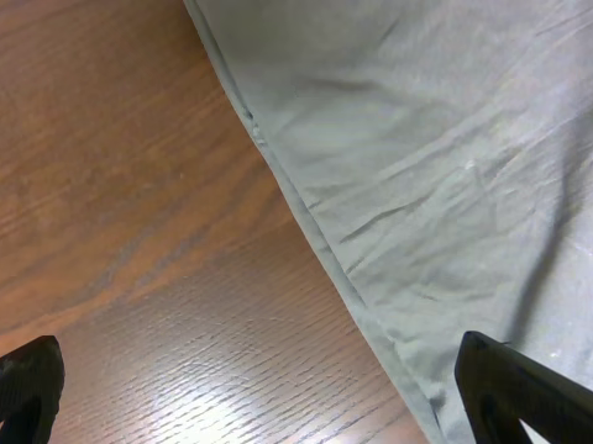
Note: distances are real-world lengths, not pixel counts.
The segment joining the spot at pixel [204, 294] and the spot at pixel [328, 85] has a length of 15.9 cm.
The segment joining the spot at pixel [337, 306] and the spot at pixel [209, 95] has a length of 16.8 cm.
The segment joining the spot at pixel [309, 311] and the spot at pixel [14, 422] has a length of 20.9 cm.
The depth of the spot at pixel [337, 306] is 27.9 cm.
The spot at pixel [14, 422] sits 8.0 cm from the camera.
Of the spot at pixel [11, 382] and the spot at pixel [328, 85], the shallower in depth is the spot at pixel [11, 382].
Looking through the camera, the spot at pixel [309, 311] is about 27.7 cm away.
The estimated depth of the spot at pixel [209, 95] from the camera is 26.6 cm.
